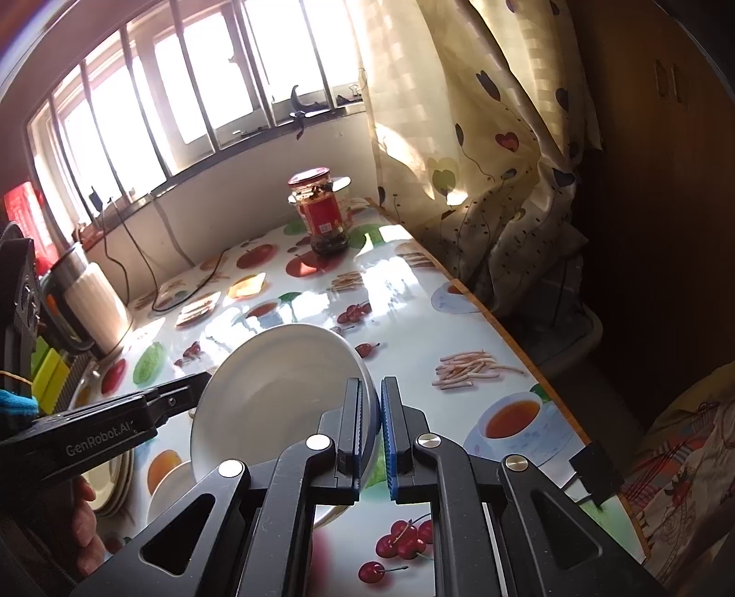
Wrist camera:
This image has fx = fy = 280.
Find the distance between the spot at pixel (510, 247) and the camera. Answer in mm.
Depth: 460 mm.
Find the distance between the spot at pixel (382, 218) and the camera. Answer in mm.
Depth: 515 mm.
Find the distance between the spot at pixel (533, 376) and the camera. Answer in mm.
Depth: 216 mm.
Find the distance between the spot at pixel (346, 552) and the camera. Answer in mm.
Depth: 148 mm.
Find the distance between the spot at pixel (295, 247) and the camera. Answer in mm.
Depth: 511 mm.
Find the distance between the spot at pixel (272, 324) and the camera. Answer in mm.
Depth: 354 mm.
